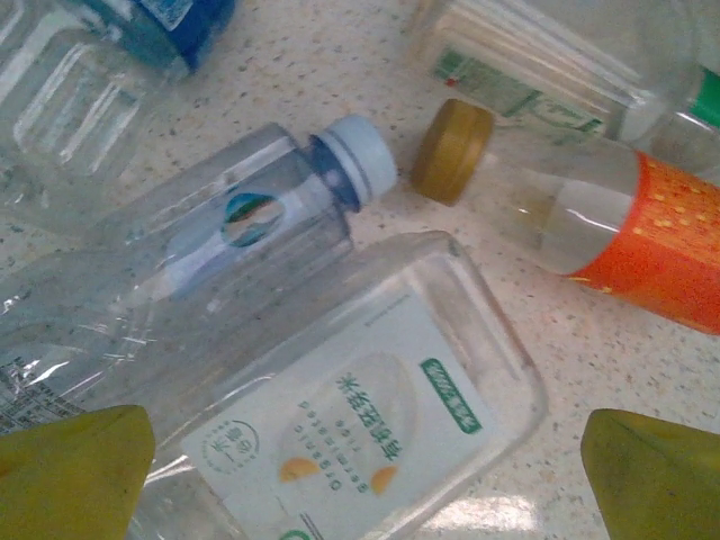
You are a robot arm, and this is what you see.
Operator: Compare the pale blue cap at (360,160) and the blue-labelled bottle at (168,23): which one is closer to the gripper's fingertips?
Robot: pale blue cap
Operator: which object is farther from the fingertips, the gold cap at (452,153) or the white label at (371,416)? just the name please.
Robot: gold cap
